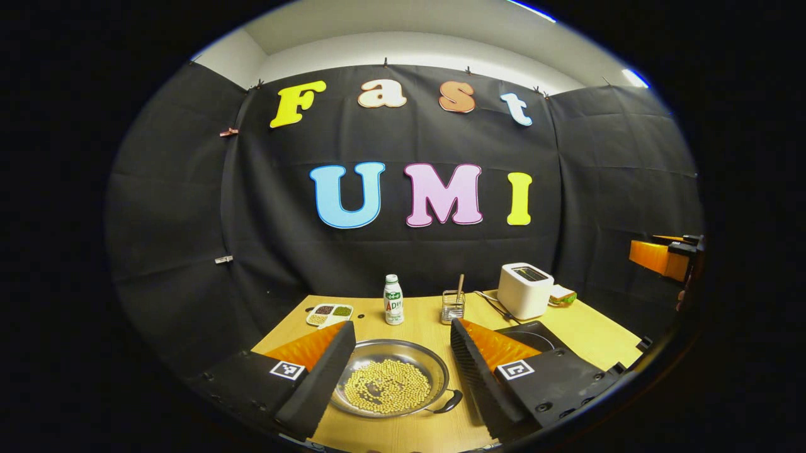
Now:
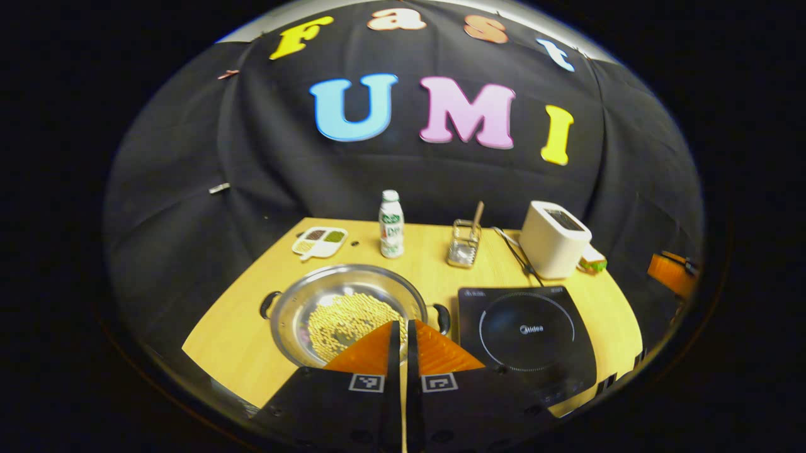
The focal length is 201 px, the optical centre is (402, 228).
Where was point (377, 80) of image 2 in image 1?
[368, 169]
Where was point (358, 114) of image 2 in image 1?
[354, 203]
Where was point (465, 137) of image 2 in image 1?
[442, 219]
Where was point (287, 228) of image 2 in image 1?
[294, 304]
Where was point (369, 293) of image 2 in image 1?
[390, 357]
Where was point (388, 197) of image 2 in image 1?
[389, 280]
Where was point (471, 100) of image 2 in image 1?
[446, 184]
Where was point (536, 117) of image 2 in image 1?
[500, 188]
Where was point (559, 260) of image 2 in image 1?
[530, 304]
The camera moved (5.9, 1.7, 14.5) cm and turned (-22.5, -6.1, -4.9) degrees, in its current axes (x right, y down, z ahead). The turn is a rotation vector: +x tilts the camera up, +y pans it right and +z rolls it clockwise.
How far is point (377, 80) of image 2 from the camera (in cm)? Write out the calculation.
In image 1: (368, 169)
Lens distortion: too large to triangulate
Depth by eye ≈ 53.7 cm
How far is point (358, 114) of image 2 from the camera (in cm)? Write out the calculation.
In image 1: (354, 203)
Lens distortion: too large to triangulate
Depth by eye ≈ 60.3 cm
